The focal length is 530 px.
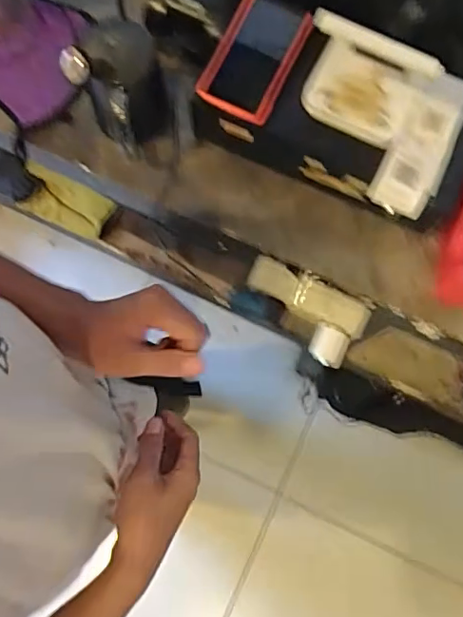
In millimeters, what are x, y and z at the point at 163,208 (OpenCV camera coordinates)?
(-91, -137, 708)

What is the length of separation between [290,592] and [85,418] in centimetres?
173.4

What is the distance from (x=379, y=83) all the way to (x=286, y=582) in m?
1.78

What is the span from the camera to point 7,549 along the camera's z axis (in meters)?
0.33

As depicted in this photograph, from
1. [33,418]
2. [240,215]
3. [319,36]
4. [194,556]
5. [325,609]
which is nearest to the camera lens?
[33,418]

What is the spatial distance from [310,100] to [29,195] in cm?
75.3

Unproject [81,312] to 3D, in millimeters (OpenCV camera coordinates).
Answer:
(-127, 1, 456)

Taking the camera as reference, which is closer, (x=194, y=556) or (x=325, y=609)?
(x=194, y=556)

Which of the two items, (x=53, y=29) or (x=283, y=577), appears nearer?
(x=53, y=29)

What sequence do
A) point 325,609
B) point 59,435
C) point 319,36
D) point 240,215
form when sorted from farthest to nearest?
point 325,609
point 240,215
point 319,36
point 59,435

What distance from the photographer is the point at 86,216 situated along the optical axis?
112.5 centimetres

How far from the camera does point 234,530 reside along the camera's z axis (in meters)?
1.43

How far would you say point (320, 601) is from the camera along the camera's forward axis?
73.39 inches

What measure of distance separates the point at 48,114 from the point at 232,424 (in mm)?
998

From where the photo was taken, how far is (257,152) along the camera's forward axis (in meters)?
0.68

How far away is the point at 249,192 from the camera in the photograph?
0.69m

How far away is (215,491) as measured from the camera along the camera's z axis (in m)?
1.46

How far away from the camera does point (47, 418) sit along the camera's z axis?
0.37 meters

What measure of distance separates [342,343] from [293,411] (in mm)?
782

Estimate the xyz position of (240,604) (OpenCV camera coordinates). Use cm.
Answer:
(3.3, 101.5, 192.8)

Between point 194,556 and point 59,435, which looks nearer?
point 59,435

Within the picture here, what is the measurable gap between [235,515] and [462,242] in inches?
41.33

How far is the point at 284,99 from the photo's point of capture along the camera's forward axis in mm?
607
